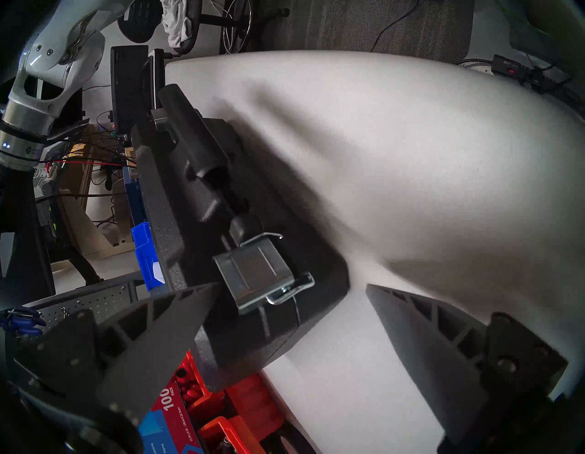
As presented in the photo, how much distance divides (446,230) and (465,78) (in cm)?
7.3

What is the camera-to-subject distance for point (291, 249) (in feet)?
0.479

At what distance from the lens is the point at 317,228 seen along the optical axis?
181 millimetres

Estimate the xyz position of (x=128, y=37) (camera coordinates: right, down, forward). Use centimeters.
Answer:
(-113.2, -131.4, 114.7)

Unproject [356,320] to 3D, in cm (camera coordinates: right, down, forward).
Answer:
(5.1, 7.3, 17.0)

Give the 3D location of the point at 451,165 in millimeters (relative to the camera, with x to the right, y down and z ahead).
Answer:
(74, -29, 95)

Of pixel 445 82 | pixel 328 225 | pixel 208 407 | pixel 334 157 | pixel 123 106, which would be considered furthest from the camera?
pixel 123 106

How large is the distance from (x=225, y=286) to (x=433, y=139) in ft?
0.429

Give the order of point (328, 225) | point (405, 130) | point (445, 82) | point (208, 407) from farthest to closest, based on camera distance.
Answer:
point (208, 407) > point (328, 225) > point (405, 130) > point (445, 82)

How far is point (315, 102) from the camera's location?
0.497 ft

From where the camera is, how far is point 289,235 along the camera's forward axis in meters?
0.154

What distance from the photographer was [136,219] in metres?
0.841

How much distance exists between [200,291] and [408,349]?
3.46 inches

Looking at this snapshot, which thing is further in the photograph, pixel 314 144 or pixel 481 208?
pixel 314 144

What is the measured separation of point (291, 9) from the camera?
3.993ft

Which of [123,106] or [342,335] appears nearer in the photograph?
[342,335]

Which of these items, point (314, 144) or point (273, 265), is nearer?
point (273, 265)

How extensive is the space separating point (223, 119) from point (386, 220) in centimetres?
25.1

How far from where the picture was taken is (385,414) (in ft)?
0.540

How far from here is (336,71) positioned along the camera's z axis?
0.433 ft

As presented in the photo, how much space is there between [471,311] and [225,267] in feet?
0.427

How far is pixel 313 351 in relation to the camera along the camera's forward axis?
0.236 meters

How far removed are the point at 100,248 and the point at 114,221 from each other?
27.0 cm
